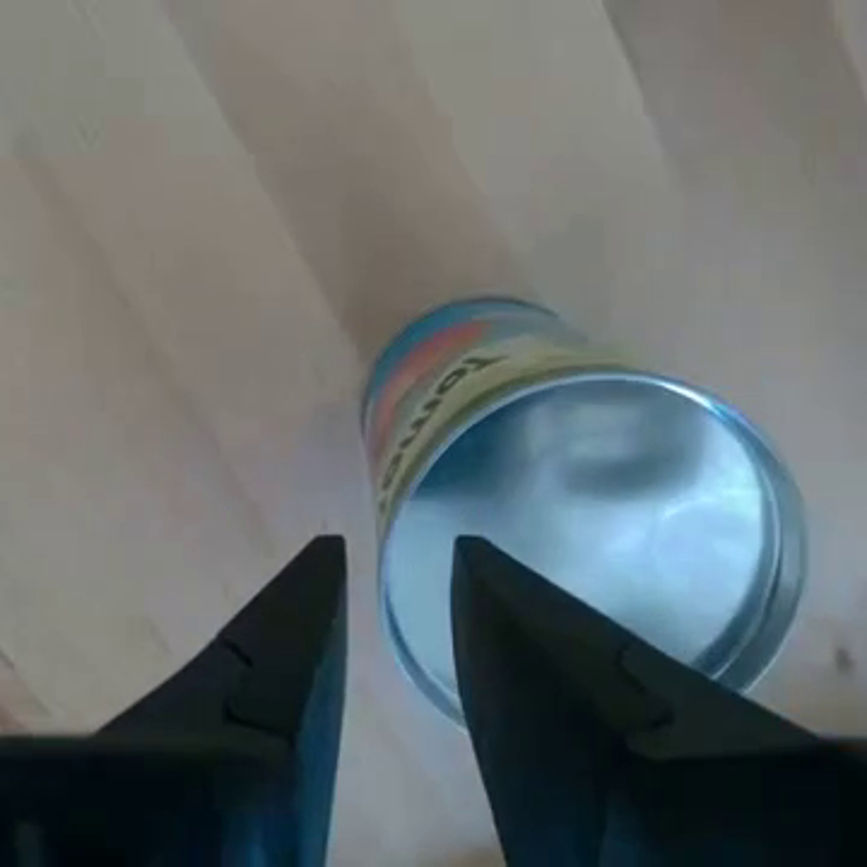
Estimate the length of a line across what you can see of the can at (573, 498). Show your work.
Actual span ≈ 6.8 cm
Edges: (378, 520), (787, 474)
Span in the image = √((787 - 378)² + (520 - 474)²) = 412 px
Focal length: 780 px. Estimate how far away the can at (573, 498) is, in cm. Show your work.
Depth = focal length × actual span / span in the image = 780 × 6.8 / 412 = 12.9 cm
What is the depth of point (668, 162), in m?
0.194
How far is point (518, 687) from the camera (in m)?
0.084
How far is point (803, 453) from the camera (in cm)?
21.4
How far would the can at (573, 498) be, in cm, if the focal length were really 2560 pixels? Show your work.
Depth = focal length × actual span / span in the image = 2560 × 6.8 / 412 = 42.3 cm
